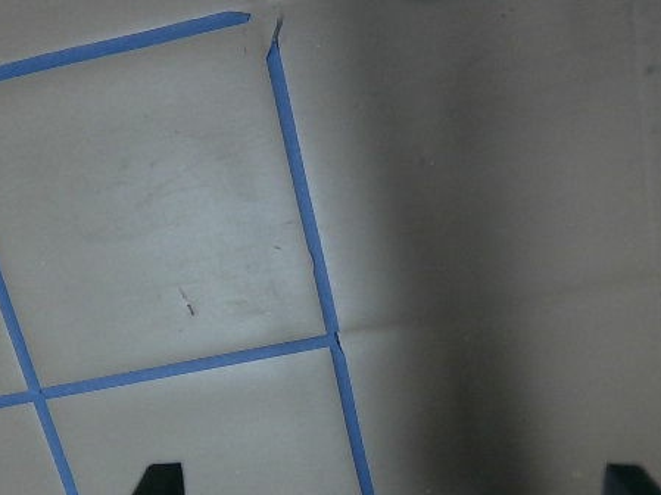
Of the spot at pixel (78, 455) and the spot at pixel (239, 83), the one in front from the camera's view is the spot at pixel (239, 83).
The actual distance between the spot at pixel (84, 416) and the spot at pixel (165, 173) is close to 0.209 m.
The spot at pixel (239, 83) lies at a distance from the spot at pixel (78, 455) of about 0.324 m.
As far as I can tell, the spot at pixel (165, 173) is 0.484 m from the camera.
